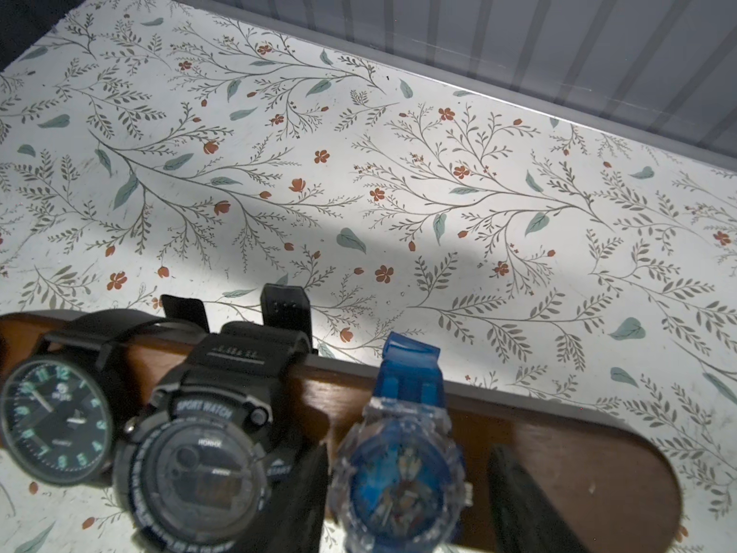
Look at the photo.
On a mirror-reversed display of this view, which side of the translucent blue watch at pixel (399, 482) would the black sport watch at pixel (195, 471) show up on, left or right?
right
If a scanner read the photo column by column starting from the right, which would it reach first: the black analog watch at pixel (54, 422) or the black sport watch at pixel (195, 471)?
the black sport watch
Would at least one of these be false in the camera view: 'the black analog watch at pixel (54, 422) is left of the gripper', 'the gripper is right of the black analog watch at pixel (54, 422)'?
no
